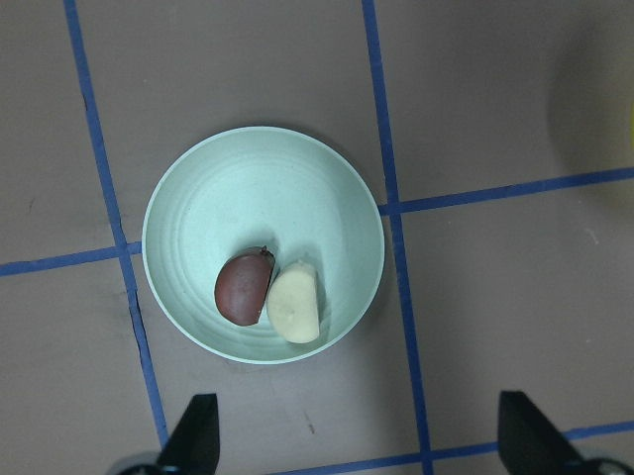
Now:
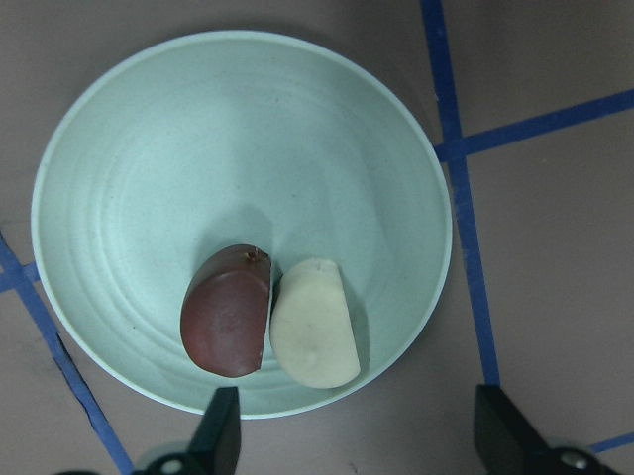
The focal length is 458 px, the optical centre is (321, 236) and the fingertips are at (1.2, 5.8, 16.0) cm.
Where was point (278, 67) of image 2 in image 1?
[295, 149]
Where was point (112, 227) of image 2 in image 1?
[185, 226]
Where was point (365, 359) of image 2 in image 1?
[325, 333]
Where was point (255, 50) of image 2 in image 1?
[283, 138]
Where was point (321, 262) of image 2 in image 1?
[305, 264]
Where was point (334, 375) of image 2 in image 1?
[302, 334]
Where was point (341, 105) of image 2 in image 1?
[327, 173]
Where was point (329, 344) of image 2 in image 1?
[301, 310]
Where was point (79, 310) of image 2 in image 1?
[157, 273]
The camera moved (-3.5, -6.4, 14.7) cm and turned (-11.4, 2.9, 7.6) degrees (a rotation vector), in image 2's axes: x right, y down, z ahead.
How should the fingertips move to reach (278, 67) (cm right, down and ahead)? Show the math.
Same point in image 1: (295, 149)
Lens distortion: small
Without the rotation = (295, 149) rotated by (11.4, -2.9, -7.6) degrees = (251, 55)
Shift in x = 251 - 278 = -27 px
Pixels from centre = 251 - 321 = -70 px
Depth = (focal length * move right - pixels from centre * move ahead) / shift = (458 * (-3.5) - (-70) * 14.7) / (-27) = (-1603 - (-1029)) / (-27) = -574 / (-27) = 21.3 cm
Right of the camera = (x - centre x) * depth / focal length = (278 - 321) * 21.3 / 458 = -2.0 cm
Down from the camera = (y - centre y) * depth / focal length = (67 - 236) * 21.3 / 458 = -7.9 cm
From the fingertips = (right, down, depth) - fingertips = (-2.0, -7.9, 21.3) - (1.2, 5.8, 16.0) = (-3.2, -13.7, 5.3) cm
Is that point where the fingertips would close? no
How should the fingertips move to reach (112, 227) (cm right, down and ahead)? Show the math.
Same point in image 1: (185, 226)
Lens distortion: small
Without the rotation = (185, 226) rotated by (11.4, -2.9, -7.6) degrees = (150, 153)
Shift in y = 153 - 227 = -74 px
Pixels from centre = 153 - 236 = -83 px
Depth = (focal length * move down - pixels from centre * move ahead) / shift = (458 * (-6.4) - (-83) * 14.7) / (-74) = (-2931.2 - (-1220.1)) / (-74) = -1711.1 / (-74) = 23.1 cm
Right of the camera = (x - centre x) * depth / focal length = (112 - 321) * 23.1 / 458 = -10.5 cm
Down from the camera = (y - centre y) * depth / focal length = (227 - 236) * 23.1 / 458 = -0.5 cm
From the fingertips = (right, down, depth) - fingertips = (-10.5, -0.5, 23.1) - (1.2, 5.8, 16.0) = (-11.7, -6.3, 7.1) cm
Is that point where the fingertips would close? no
